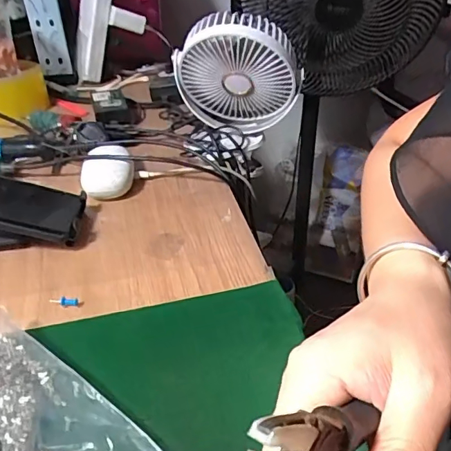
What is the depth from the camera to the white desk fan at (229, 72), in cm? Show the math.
Opposite edges: (173, 72), (302, 72)
Physical size parallel to the image plane: about 16.7 cm
Size in the image = 302 - 173 = 129 px
Focal length: about 470 px
Depth = focal length * physical size / size in the image = 470 * 16.7 / 129 = 60.8 cm
